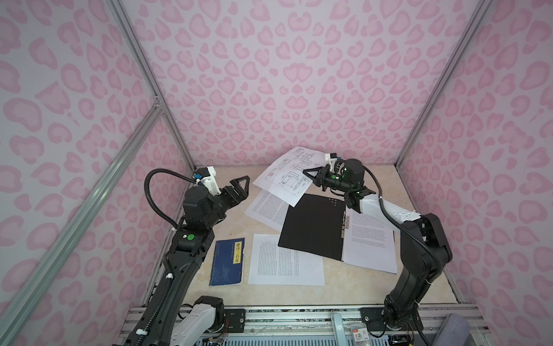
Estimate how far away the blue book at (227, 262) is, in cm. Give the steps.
Endpoints: (225, 285), (229, 239)
Real size ≈ 18.4 cm
Size in the image = √((229 − 225)² + (285 − 239)²) = 46 px
Focal length ≈ 220 px
Depth = focal length × real size ÷ size in the image = 220 × 18.4 ÷ 46 = 88.0 cm
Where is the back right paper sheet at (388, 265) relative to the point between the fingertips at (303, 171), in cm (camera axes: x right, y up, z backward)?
34.4, -38.1, -2.2
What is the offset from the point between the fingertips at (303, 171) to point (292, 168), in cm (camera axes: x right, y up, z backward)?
-4.3, 1.2, -2.8
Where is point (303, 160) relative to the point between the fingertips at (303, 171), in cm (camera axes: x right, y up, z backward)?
0.4, 4.8, -5.8
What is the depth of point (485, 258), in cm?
74.9
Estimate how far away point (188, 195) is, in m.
0.52
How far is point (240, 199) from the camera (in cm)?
63.8
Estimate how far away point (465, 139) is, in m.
0.82
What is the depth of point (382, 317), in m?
0.75
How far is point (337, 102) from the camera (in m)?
0.99
